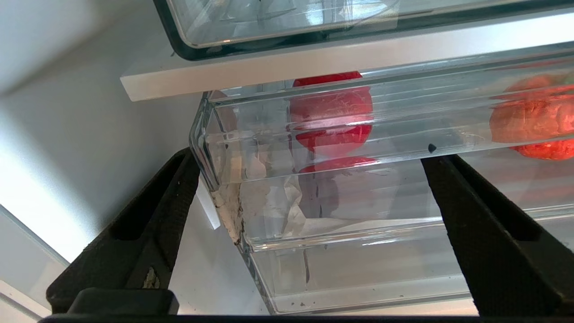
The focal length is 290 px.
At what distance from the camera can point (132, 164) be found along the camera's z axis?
0.348 ft

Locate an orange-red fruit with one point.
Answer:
(533, 119)

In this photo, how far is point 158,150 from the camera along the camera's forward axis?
11.9 centimetres

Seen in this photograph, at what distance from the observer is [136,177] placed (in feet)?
0.354

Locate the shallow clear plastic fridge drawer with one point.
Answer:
[359, 250]

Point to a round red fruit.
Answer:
[331,112]

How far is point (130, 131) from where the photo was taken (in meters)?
0.106
